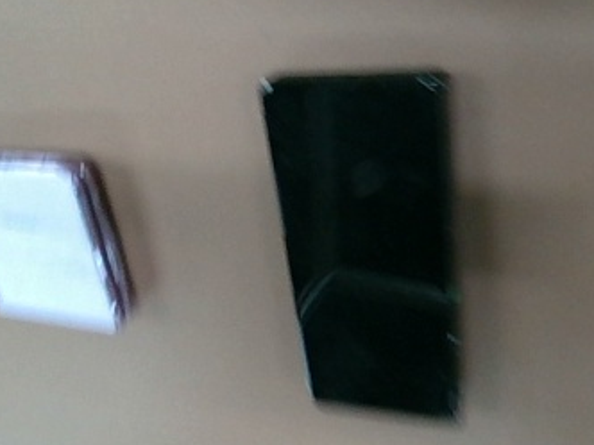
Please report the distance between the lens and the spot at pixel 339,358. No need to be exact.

32 centimetres

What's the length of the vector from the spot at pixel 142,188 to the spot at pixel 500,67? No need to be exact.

17 centimetres

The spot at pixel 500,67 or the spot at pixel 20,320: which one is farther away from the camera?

The spot at pixel 20,320

